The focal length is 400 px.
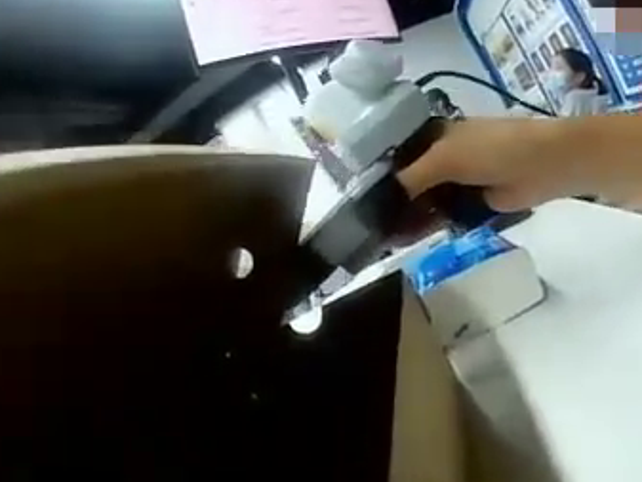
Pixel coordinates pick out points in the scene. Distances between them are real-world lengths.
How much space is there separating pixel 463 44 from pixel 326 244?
4.055 m

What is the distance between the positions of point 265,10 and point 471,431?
867 millimetres

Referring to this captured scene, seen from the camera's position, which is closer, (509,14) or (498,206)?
(498,206)

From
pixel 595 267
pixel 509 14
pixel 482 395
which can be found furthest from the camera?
pixel 509 14

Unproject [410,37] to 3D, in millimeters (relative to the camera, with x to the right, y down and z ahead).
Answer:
(771, -2057, 3544)

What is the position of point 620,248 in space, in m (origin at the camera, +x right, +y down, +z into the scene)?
(0.277, -0.005, 0.301)

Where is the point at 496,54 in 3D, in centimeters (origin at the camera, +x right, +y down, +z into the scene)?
(151.7, -183.7, 322.7)

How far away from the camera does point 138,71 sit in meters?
2.823

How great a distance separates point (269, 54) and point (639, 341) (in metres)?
0.811

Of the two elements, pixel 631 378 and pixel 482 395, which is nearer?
pixel 631 378

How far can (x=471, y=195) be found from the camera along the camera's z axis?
267 mm

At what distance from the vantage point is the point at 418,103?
0.239 metres

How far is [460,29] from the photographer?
346.9 centimetres

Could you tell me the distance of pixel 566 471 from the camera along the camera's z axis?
0.129 m

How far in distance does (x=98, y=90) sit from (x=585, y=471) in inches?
136.35

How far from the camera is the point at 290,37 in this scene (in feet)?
2.628

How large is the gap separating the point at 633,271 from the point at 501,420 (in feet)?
0.597

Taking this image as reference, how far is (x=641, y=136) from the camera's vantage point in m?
0.195

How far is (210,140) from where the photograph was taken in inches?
158.60

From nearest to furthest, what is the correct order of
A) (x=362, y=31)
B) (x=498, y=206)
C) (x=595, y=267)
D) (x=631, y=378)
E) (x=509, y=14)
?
(x=631, y=378)
(x=498, y=206)
(x=595, y=267)
(x=362, y=31)
(x=509, y=14)

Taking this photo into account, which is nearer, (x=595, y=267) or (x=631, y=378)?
(x=631, y=378)

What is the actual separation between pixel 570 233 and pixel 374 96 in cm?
32.6

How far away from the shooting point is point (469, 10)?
3212mm
